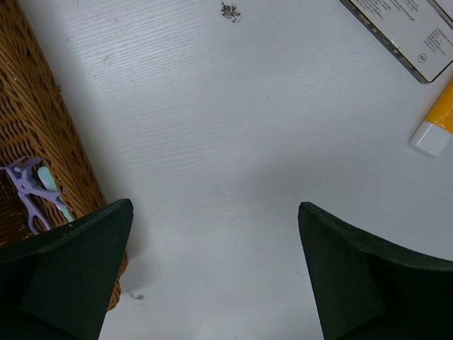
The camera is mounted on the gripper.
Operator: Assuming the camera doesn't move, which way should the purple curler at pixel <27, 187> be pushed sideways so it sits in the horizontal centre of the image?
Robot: right
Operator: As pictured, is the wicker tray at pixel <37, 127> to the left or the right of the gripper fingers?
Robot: left
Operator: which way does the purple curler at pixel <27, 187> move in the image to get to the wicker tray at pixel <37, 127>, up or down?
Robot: up
